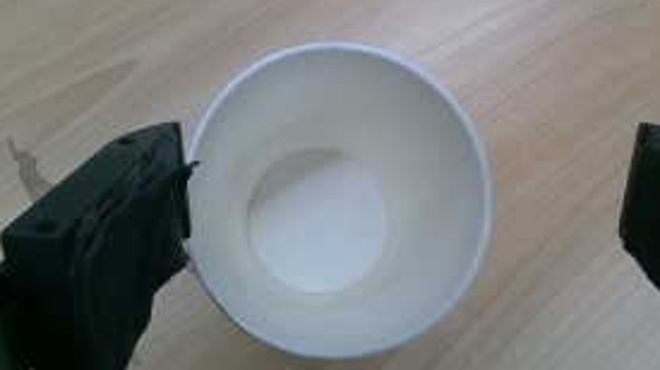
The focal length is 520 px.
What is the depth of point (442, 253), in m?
0.13
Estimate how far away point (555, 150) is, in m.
0.21
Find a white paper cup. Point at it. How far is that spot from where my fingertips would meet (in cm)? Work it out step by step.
Where the fingertips would meet: at (399, 151), depth ~ 11.2 cm
White paper cup: at (339, 183), depth ~ 20.0 cm
Ahead = object depth - fingertip depth = 20.0 - 11.2 = 8.8 cm
Right of the fingertips ~ -1.5 cm
Down from the fingertips ~ 1.4 cm
Distance = sqrt(ahead**2 + right**2 + down**2) = sqrt(8.8**2 + (-1.5)**2 + 1.4**2) = 9.0 cm
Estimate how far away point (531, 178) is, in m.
0.21
